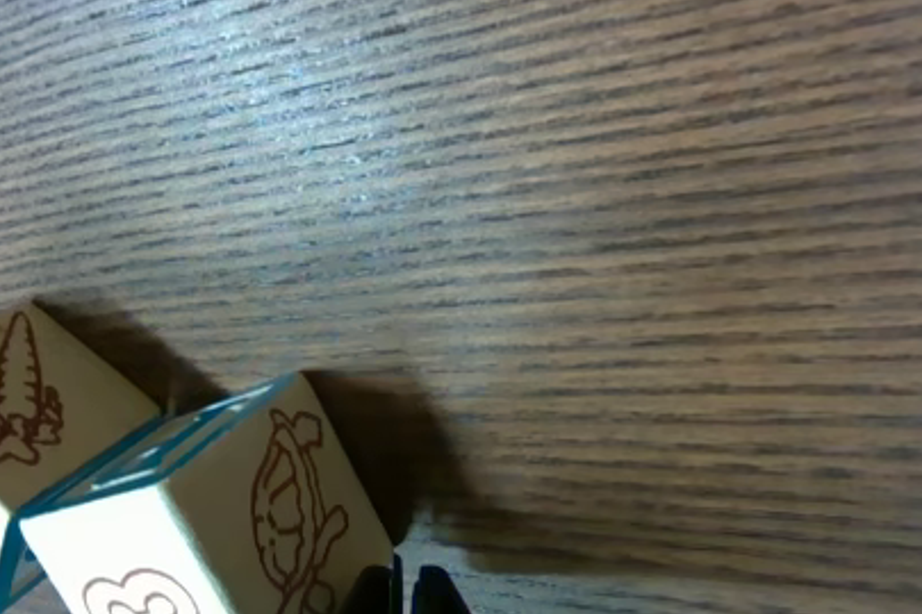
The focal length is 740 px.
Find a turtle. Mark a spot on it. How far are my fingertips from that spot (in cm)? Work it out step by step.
Where the fingertips would meet: at (403, 601), depth ≈ 9.5 cm
Turtle: at (299, 526), depth ≈ 8.9 cm
Forward = object depth - fingertip depth = 8.9 - 9.5 = -0.6 cm
Right of the fingertips ≈ -1.3 cm
Down from the fingertips ≈ -1.1 cm
Distance = √(forward² + right² + down²) = √((-0.6)² + (-1.3)² + (-1.1)²) = 1.8 cm
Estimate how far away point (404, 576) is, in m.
0.107
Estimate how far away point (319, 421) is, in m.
0.098
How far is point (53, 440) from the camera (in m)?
0.101
